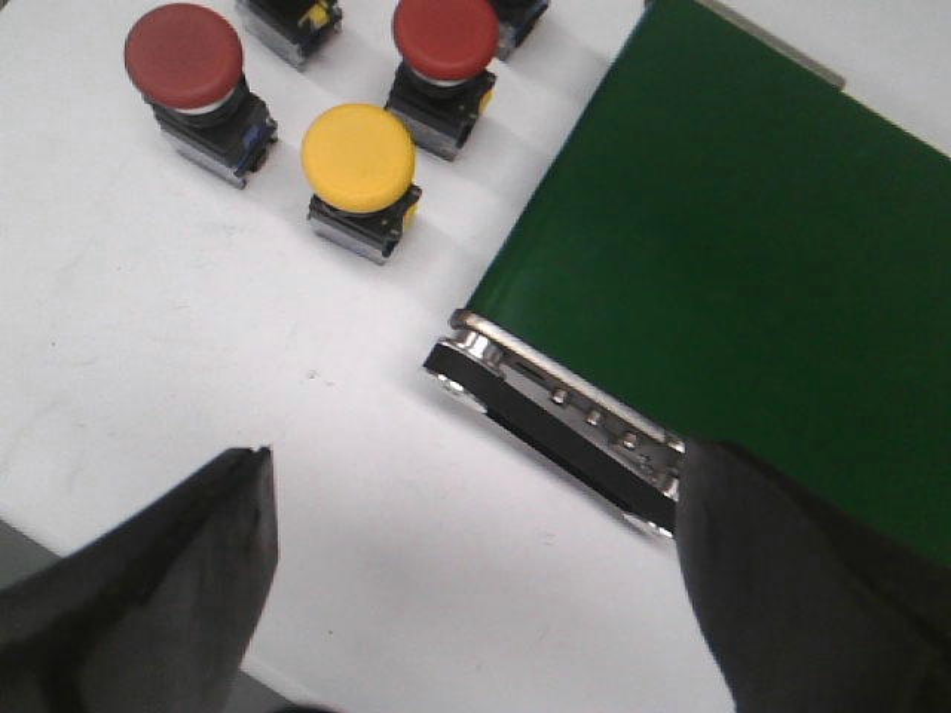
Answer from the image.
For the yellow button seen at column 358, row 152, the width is 3.7 centimeters.
